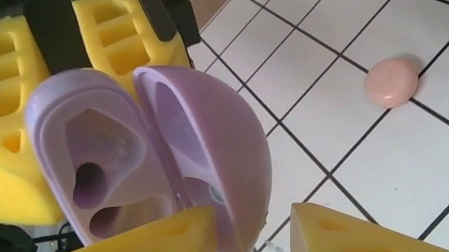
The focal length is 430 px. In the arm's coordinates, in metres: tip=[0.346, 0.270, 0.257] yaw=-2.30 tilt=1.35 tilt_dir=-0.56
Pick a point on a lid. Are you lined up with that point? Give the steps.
Lid: at (213, 137)
Where the gripper would land if it went straight down: (254, 227)
Gap right in the picture ≈ 0.010 m (measured parallel to the ground, though from here the point appears left of the landing spot)
Gap up in the picture ≈ 0.004 m
Picture right, in the arm's axes = (cos(yaw), sin(yaw)) = (cos(-2.30), sin(-2.30)) = (-0.666, -0.746)
Picture up, in the arm's axes = (-sin(yaw), cos(yaw)) = (0.746, -0.666)
Move = gap right × picture right + gap up × picture up = 0.010 × (-0.666, -0.746) + 0.004 × (0.746, -0.666) = (-0.004, -0.010) m
Goal = tip + move = (0.346, 0.270) + (-0.004, -0.010) = (0.342, 0.260) m
Distance to move = √((-0.004)² + (-0.010)²) = 0.011 m
Lined up (within 0.02 m)? 0.011 < 0.02, so yes
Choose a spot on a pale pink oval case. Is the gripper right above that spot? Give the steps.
Pale pink oval case: at (392, 80)
Where the gripper would land if it went straight down: (254, 227)
Gap right in the picture ≈ -0.003 m
Gap up in the picture ≈ 0.228 m
Picture right, in the arm's axes = (cos(yaw), sin(yaw)) = (cos(-2.30), sin(-2.30)) = (-0.666, -0.746)
Picture up, in the arm's axes = (-sin(yaw), cos(yaw)) = (0.746, -0.666)
Move = gap right × picture right + gap up × picture up = -0.003 × (-0.666, -0.746) + 0.228 × (0.746, -0.666) = (0.172, -0.150) m
Goal = tip + move = (0.346, 0.270) + (0.172, -0.150) = (0.518, 0.120) m
Distance to move = √(0.172² + (-0.150)²) = 0.228 m
Lined up (within 0.02 m)? 0.228 ≥ 0.02, so no
